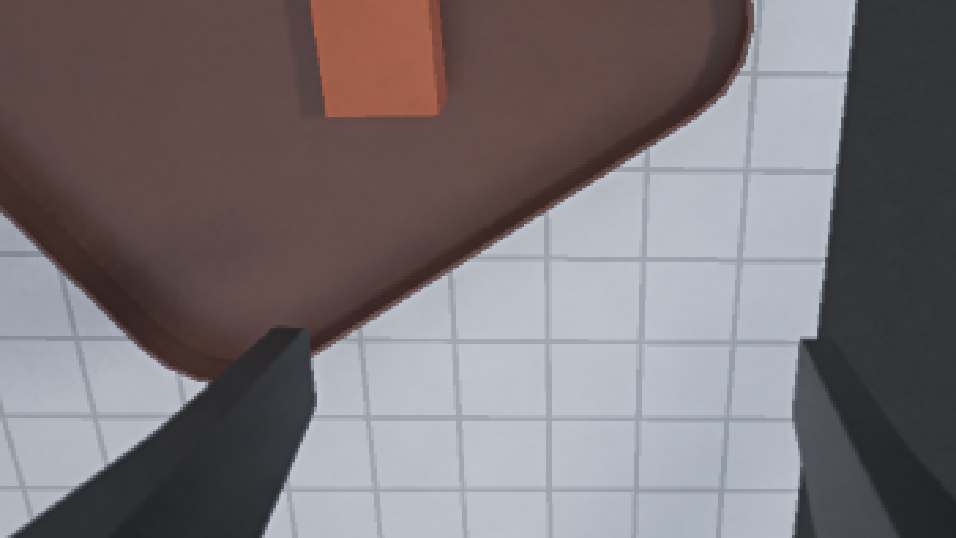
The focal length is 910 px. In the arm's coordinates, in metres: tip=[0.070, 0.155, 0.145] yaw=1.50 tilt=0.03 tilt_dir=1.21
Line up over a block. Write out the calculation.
Block: pixel (378, 25)
Where the gripper would land: (581, 36)
Offset right in the picture ≈ -0.070 m
Offset up in the picture ≈ 0.007 m
Picture right, in the arm's axes = (cos(yaw), sin(yaw)) = (cos(1.50), sin(1.50)) = (0.071, 0.997)
Picture up, in the arm's axes = (-sin(yaw), cos(yaw)) = (-0.997, 0.071)
Move = offset right * picture right + offset up * picture up = -0.070 * (0.071, 0.997) + 0.007 * (-0.997, 0.071) = (-0.012, -0.069) m
Goal = tip + move = (0.070, 0.155) + (-0.012, -0.069) = (0.058, 0.086) m
Distance to move = sqrt((-0.012)^2 + (-0.069)^2) = 0.070 m
Lined up before the move (within 0.02 m)? 0.070 >= 0.02, so no
